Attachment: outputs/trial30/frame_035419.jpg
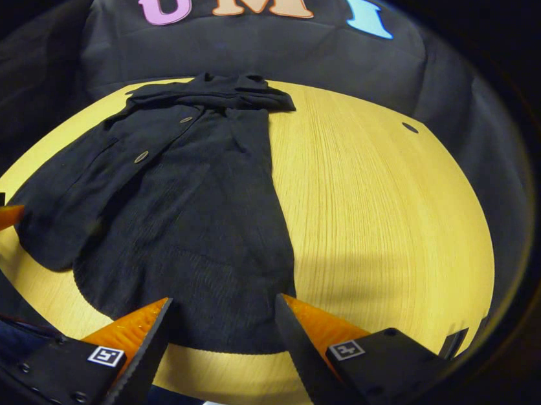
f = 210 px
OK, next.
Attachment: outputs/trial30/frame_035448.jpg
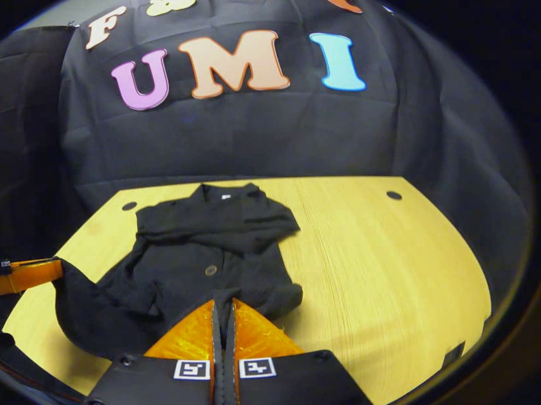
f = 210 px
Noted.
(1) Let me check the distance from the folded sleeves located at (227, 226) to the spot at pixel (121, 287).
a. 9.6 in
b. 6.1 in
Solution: a
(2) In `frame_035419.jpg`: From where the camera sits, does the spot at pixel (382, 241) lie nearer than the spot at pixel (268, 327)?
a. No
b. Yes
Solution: a
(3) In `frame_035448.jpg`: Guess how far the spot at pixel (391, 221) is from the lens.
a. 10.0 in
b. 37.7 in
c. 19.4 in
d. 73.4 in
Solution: c
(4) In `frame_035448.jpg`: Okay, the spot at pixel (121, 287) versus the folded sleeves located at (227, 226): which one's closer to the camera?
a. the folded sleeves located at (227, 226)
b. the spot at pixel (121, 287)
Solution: b
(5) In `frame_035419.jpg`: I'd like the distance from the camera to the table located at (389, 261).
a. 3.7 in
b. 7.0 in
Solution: b
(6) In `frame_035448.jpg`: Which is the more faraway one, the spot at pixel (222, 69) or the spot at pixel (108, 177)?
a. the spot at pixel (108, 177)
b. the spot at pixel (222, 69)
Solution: a
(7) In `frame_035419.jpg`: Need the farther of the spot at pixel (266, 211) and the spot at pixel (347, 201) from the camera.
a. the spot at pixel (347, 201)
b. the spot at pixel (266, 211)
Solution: a
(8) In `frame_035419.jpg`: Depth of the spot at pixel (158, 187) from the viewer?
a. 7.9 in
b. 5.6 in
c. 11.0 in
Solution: a
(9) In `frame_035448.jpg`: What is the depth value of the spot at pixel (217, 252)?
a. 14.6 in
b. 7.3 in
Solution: a
